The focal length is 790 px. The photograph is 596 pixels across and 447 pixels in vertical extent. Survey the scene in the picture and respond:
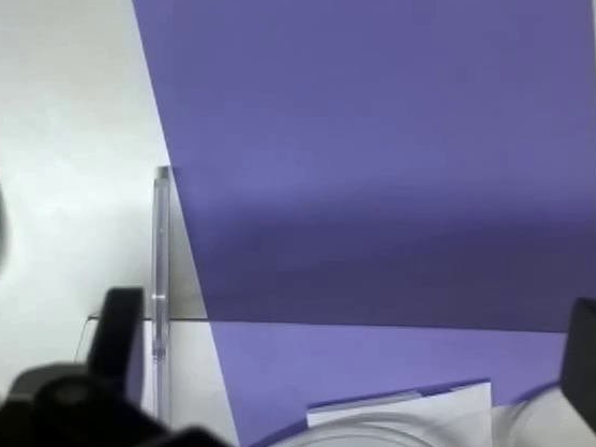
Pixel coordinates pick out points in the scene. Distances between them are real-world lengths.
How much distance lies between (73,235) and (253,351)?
0.143 metres

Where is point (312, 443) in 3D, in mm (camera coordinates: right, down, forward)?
(9, 152, 544)

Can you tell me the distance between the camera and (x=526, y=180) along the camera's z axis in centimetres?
51.6

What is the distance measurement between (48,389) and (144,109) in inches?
14.80

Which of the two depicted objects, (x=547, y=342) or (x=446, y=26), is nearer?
(x=446, y=26)

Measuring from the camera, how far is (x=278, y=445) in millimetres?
549

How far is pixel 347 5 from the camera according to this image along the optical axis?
46.9cm

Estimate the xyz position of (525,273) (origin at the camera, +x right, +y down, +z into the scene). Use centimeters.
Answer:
(14.8, 3.3, 53.5)

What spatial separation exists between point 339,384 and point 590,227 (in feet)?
0.630

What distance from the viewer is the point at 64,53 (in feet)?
1.492

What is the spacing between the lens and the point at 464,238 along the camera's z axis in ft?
1.714

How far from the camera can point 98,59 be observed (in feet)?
1.504

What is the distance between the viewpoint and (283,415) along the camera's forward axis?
54.5 cm

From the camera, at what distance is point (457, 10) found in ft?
1.567

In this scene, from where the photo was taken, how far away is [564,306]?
0.545m

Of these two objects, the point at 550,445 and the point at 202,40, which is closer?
the point at 202,40

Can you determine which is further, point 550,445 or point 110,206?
point 550,445

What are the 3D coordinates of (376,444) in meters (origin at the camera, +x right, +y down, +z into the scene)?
(0.053, 0.152, 0.548)

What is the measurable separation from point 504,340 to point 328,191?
161 mm

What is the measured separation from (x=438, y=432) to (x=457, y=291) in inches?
4.06

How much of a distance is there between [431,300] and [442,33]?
0.172m
